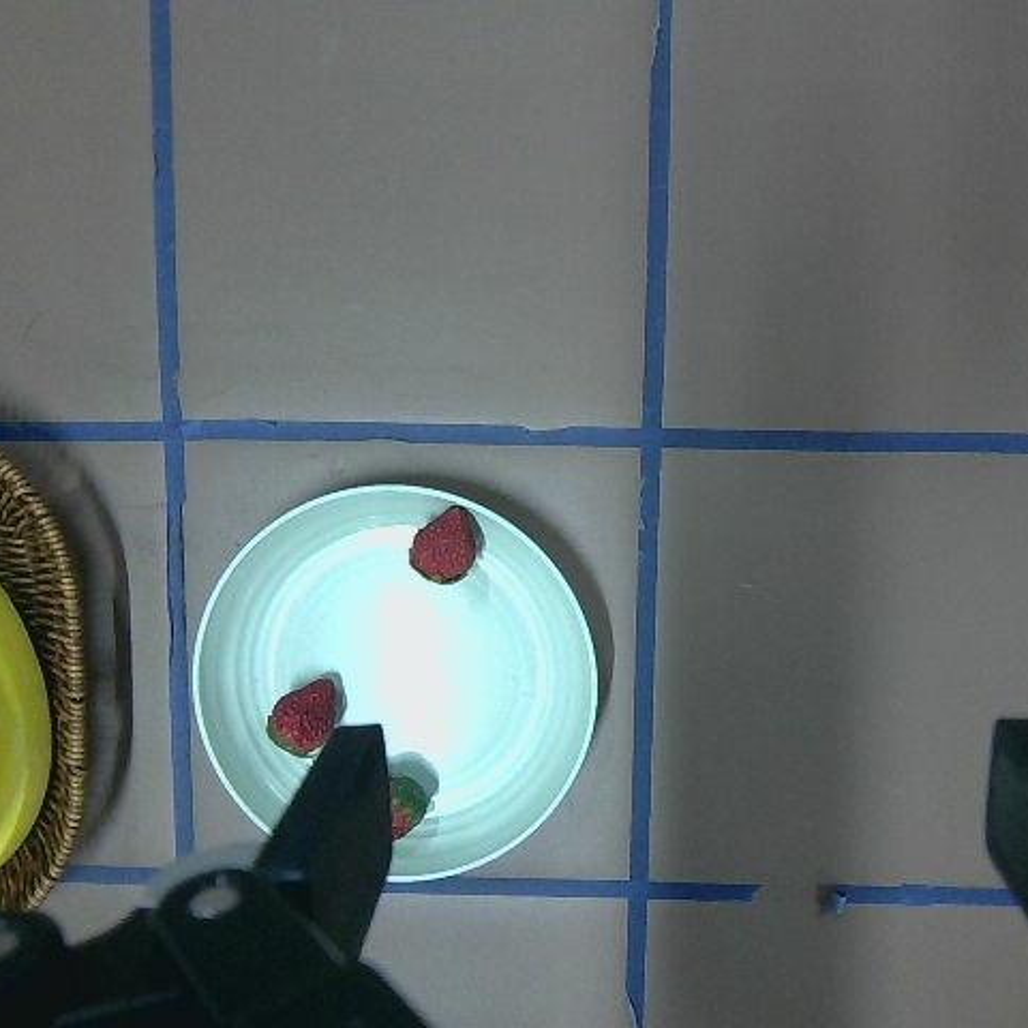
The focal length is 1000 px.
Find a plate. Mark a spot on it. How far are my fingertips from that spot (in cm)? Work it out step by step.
Where the fingertips would meet: at (686, 753), depth: about 15.9 cm
Plate: at (476, 669), depth: about 50.3 cm
Ahead = object depth - fingertip depth = 50.3 - 15.9 = 34.4 cm
Right of the fingertips: about -8.1 cm
Down from the fingertips: about 4.1 cm
Straight-line distance = sqrt(ahead^2 + right^2 + down^2) = sqrt(34.4^2 + (-8.1)^2 + 4.1^2) = 35.6 cm
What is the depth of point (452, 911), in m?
0.527
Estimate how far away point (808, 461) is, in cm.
49.5
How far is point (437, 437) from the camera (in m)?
0.496
